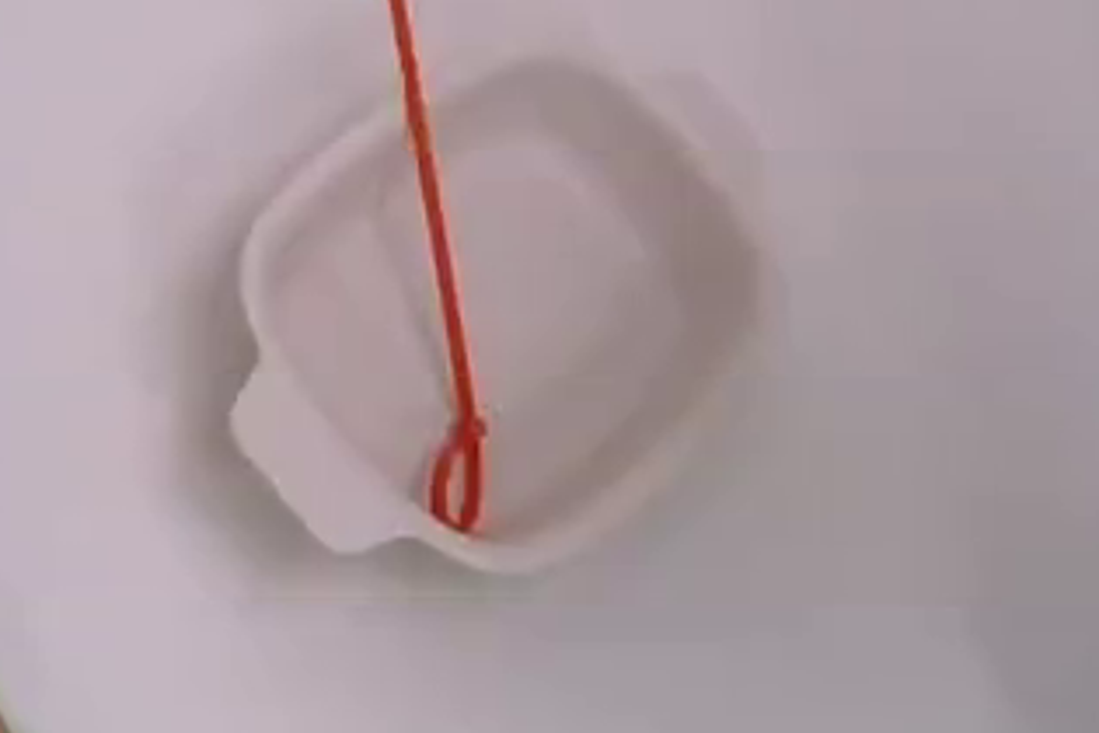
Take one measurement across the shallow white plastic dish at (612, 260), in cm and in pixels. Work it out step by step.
Real size ≈ 15.3 cm
Opposite edges: (320, 155), (653, 488)
Apparent size = sqrt((653 - 320)^2 + (488 - 155)^2) = 471 px
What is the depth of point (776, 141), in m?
0.583
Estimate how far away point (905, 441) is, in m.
0.540
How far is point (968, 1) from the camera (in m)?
0.690
